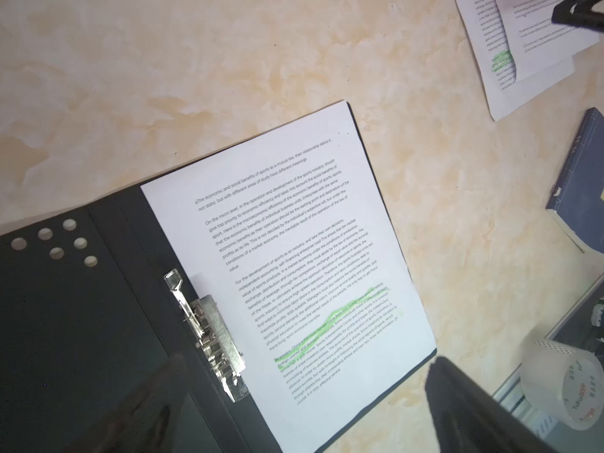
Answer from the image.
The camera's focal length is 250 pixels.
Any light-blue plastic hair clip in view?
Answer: no
dist the surface at <560, 344> to the surface at <499, 58>? I need it in centimeters. Round it.
Answer: About 39 cm apart.
How far into the scene is the surface at <174, 105>, counting from the camera? I need it in centimeters. Round it.
Answer: About 22 cm.
Say which is nearer to the lens: the dark blue booklet or the surface at <30, 436>.
Answer: The surface at <30, 436> is closest.
How much distance lies between the surface at <129, 370> and the files at <298, 255>, point to point? I need it in centimeters. Round it.
Answer: 17 cm or so.
